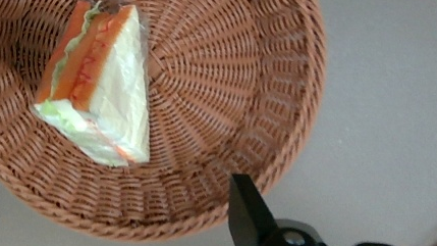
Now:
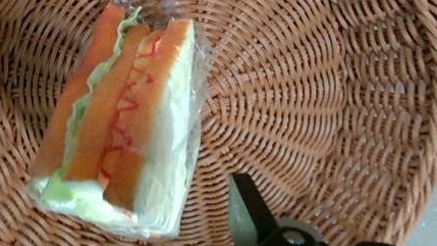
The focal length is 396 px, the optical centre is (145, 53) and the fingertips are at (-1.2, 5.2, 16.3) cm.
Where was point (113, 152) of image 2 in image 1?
[79, 85]
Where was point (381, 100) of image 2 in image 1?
[281, 48]
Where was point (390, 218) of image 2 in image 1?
[291, 128]
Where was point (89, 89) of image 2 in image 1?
[65, 54]
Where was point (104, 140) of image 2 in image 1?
[74, 80]
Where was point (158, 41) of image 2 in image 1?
[110, 21]
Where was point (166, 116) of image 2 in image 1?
[113, 65]
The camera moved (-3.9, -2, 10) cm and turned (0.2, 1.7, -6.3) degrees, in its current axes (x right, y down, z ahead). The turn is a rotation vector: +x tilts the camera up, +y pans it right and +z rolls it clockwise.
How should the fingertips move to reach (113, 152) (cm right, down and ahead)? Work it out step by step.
Same point in image 1: (79, 85)
Lens distortion: small
With the camera's turn undone = (79, 85) rotated by (-0.2, -1.7, 6.3) degrees = (64, 78)
Shift in y = 78 - 152 = -74 px
Pixels from centre = 78 - 53 = 25 px
Depth = (focal length * move down - pixels from centre * move ahead) / shift = (396 * (-2) - 25 * 10) / (-74) = (-792 - 250) / (-74) = -1042 / (-74) = 14.1 cm
Right of the camera = (x - centre x) * depth / focal length = (113 - 145) * 14.1 / 396 = -1.1 cm
Down from the camera = (y - centre y) * depth / focal length = (152 - 53) * 14.1 / 396 = 3.5 cm
From the fingertips = (right, down, depth) - fingertips = (-1.1, 3.5, 14.1) - (-1.2, 5.2, 16.3) = (0.1, -1.7, -2.2) cm
Would closing now pinch that exact spot? no
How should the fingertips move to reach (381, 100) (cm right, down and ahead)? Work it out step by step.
Same point in image 1: (281, 48)
Lens distortion: small
With the camera's turn undone = (281, 48) rotated by (-0.2, -1.7, 6.3) degrees = (268, 64)
Shift in x = 268 - 381 = -113 px
Pixels from centre = 268 - 145 = 123 px
Depth = (focal length * move right - pixels from centre * move ahead) / shift = (396 * (-3.9) - 123 * 10) / (-113) = (-1544.4 - 1230) / (-113) = -2774.4 / (-113) = 24.6 cm
Right of the camera = (x - centre x) * depth / focal length = (381 - 145) * 24.6 / 396 = 14.7 cm
Down from the camera = (y - centre y) * depth / focal length = (100 - 53) * 24.6 / 396 = 2.9 cm
From the fingertips = (right, down, depth) - fingertips = (14.7, 2.9, 24.6) - (-1.2, 5.2, 16.3) = (15.9, -2.3, 8.3) cm
Would closing now pinch that exact spot? no
